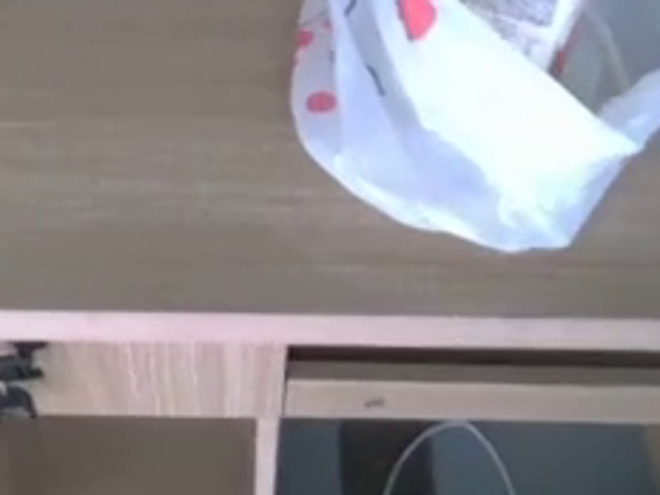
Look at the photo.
1. The point at (465,311) is it farther from camera than the point at (140,436)? Answer yes or no.
No
2. Which lies at a shorter distance from the camera: the point at (231,12) or the point at (442,132)?
The point at (442,132)
3. How much distance lies between the bag at (467,92) and the point at (413,325), point to point? No need to be exact.
12 cm
4. The bag at (467,92) — depth? No need to be exact.
47 cm
